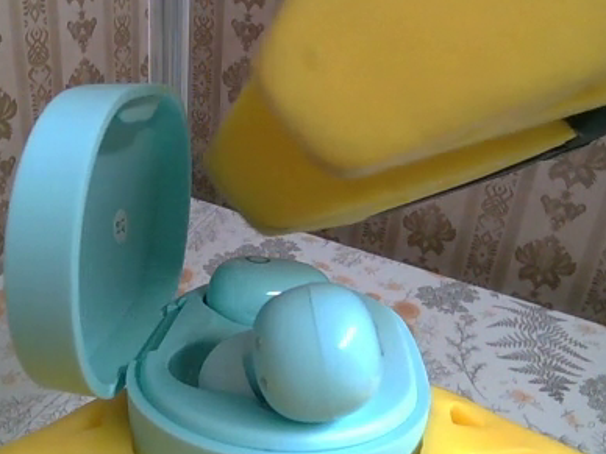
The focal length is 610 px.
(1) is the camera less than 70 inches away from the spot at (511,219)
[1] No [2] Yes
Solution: 2
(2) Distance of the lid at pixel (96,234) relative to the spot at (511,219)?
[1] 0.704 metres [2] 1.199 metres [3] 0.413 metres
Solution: 1
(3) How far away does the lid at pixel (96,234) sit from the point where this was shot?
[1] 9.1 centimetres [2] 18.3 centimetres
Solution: 1
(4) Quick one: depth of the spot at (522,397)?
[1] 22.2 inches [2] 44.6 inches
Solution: 1
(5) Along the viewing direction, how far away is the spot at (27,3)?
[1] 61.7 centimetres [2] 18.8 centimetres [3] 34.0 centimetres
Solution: 1
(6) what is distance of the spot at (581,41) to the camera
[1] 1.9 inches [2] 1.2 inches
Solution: 1
